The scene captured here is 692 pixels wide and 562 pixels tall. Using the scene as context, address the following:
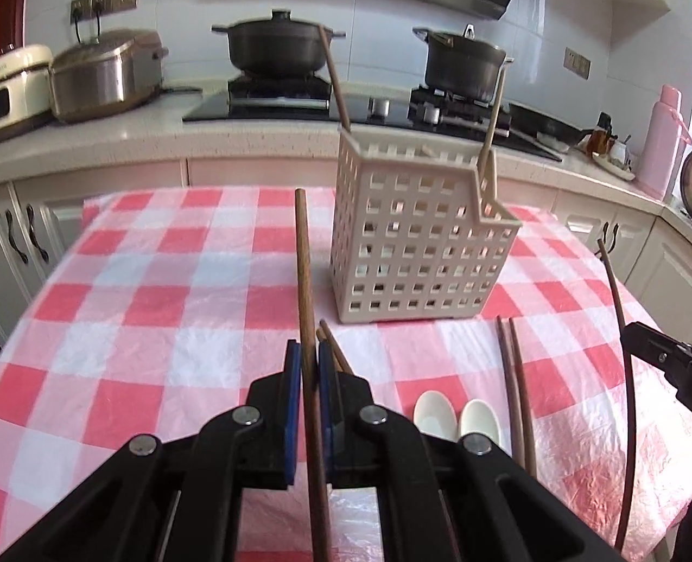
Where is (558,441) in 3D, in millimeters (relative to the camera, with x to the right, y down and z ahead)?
(174, 128, 206)

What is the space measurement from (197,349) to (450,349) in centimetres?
21.0

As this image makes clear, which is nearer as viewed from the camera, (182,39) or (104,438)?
(104,438)

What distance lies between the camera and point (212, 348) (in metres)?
0.245

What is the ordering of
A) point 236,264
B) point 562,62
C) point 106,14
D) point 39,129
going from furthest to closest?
point 562,62
point 106,14
point 39,129
point 236,264

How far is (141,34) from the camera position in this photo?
500mm

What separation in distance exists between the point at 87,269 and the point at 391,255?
32.2cm

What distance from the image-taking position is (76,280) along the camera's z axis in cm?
27.3

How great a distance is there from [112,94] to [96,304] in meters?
0.559

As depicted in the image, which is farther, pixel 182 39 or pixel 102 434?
pixel 182 39

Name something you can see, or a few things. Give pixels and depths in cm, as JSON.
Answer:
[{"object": "brown chopstick", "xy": [306, 281], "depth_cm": 15.6}]

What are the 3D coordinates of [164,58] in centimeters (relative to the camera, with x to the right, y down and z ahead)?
(-53.9, -68.4, 74.6)

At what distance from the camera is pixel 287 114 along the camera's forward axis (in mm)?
540

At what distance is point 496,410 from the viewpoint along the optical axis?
0.229 m

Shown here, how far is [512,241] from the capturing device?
0.839 ft

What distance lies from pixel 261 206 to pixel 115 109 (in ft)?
1.576

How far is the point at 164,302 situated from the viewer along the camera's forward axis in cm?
27.4

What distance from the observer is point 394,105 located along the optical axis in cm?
74.7
